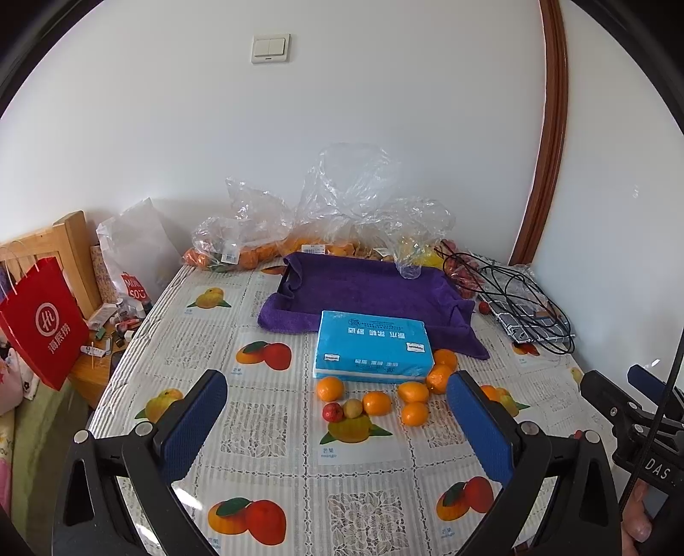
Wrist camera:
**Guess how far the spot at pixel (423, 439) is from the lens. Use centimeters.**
27.8

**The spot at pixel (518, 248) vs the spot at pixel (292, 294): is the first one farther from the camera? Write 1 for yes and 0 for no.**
1

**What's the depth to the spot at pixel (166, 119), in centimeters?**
45.0

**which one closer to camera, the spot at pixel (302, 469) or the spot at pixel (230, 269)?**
spot at pixel (302, 469)

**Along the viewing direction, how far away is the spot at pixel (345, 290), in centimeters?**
51.9

